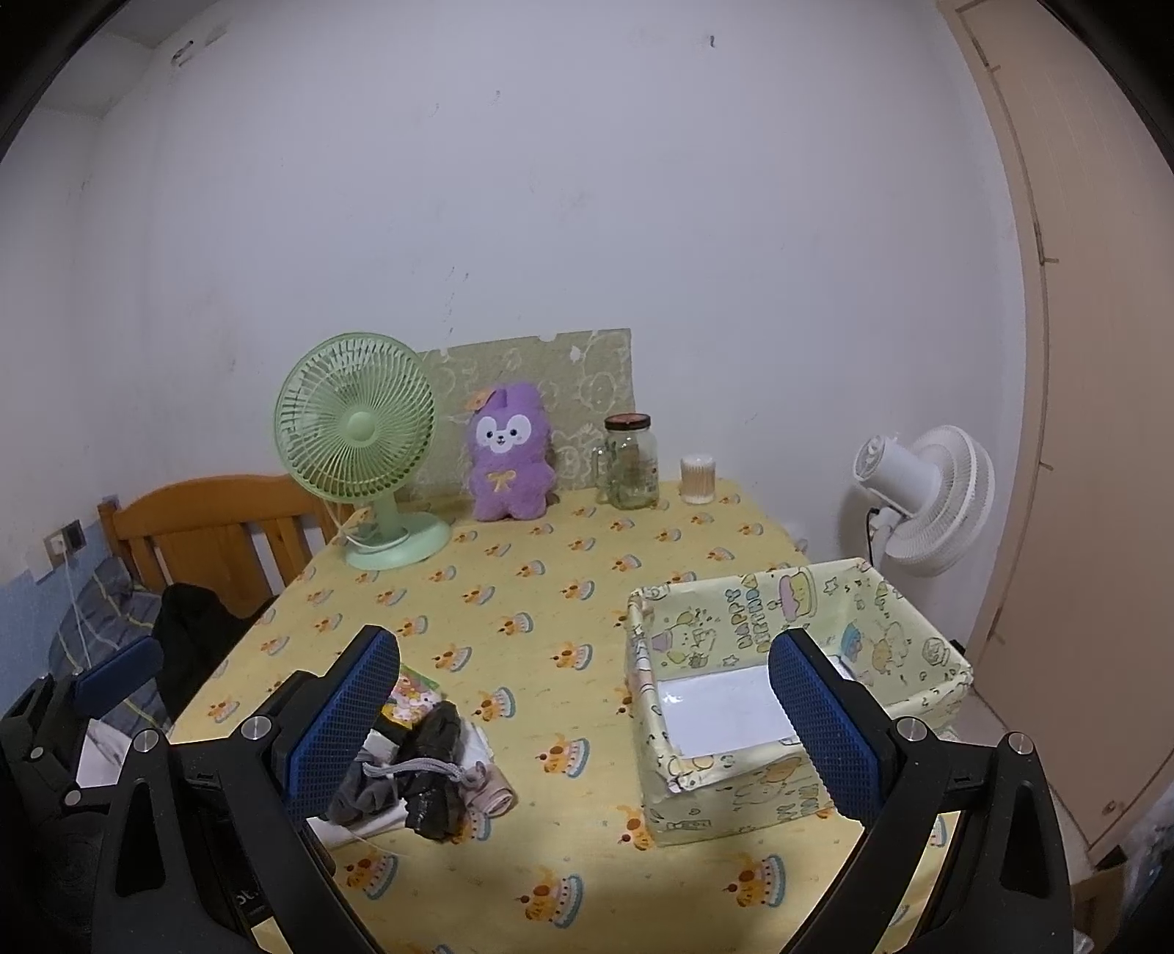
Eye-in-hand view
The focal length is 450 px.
(1) What does the purple plush rabbit measure across?
A. 2.4 inches
B. 4.8 inches
C. 9.5 inches
D. 18.9 inches
Solution: B
(2) Work out how far the white fan located at (935, 485) is from the camera's viewpoint.
A. 13.4 inches
B. 24.5 inches
C. 4.0 inches
D. 7.4 inches
Solution: B
(3) camera to the green desk fan located at (356, 409) distance pls
A. 33.5 inches
B. 18.9 inches
C. 59.4 inches
Solution: B
(4) For the box located at (698, 641) and the purple plush rabbit, whose distance to the camera is larger?
A. the purple plush rabbit
B. the box
Solution: A
(5) Please tell me how long the purple plush rabbit is.
A. 8.7 inches
B. 3.8 inches
C. 5.7 inches
Solution: A
